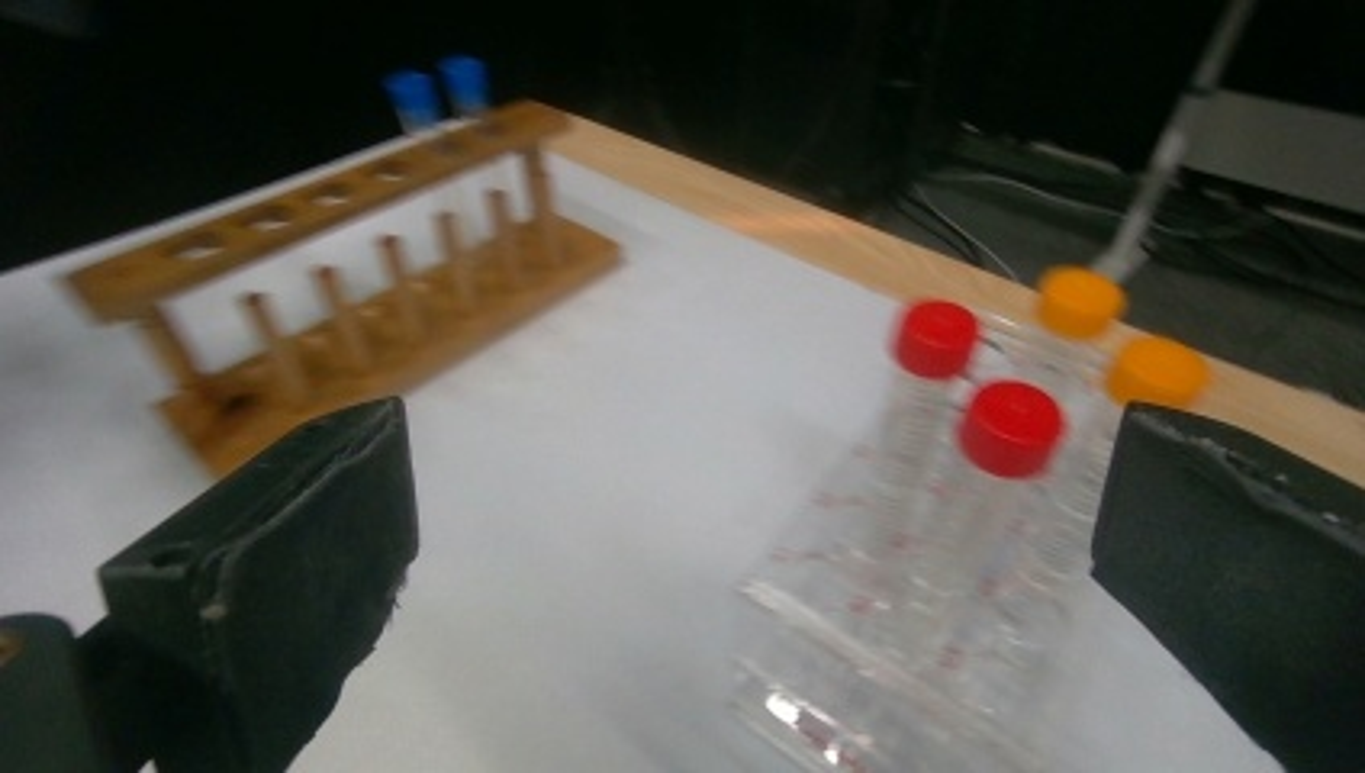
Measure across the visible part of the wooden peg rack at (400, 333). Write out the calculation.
True size ≈ 18.8 cm
Opposite edges: (165, 366), (551, 212)
Apparent size = √((551 - 165)² + (366 - 212)²) = 416 px
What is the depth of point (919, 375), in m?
0.173
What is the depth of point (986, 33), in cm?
180.1
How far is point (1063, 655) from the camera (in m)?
0.168
